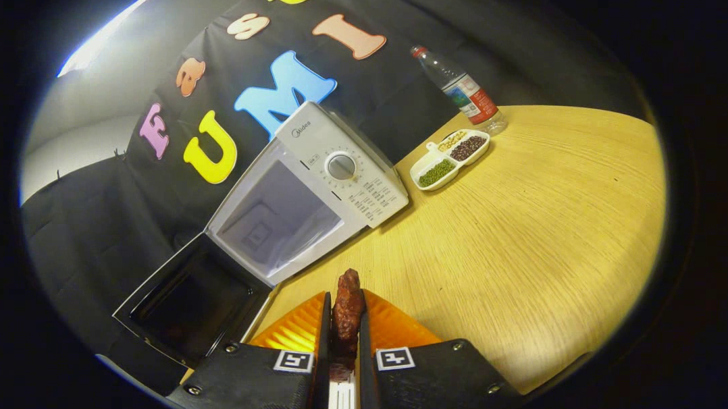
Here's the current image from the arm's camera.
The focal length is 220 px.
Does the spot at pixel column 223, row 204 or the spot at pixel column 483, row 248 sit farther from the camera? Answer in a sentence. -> The farther one is the spot at pixel column 223, row 204.
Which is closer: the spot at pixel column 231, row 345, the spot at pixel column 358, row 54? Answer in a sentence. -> Pretty sure it's the spot at pixel column 231, row 345.
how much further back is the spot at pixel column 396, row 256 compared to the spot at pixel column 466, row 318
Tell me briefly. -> Just about 148 mm.
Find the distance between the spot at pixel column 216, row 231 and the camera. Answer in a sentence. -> I'd estimate 405 mm.
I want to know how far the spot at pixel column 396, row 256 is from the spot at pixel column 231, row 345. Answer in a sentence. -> It's about 247 mm.
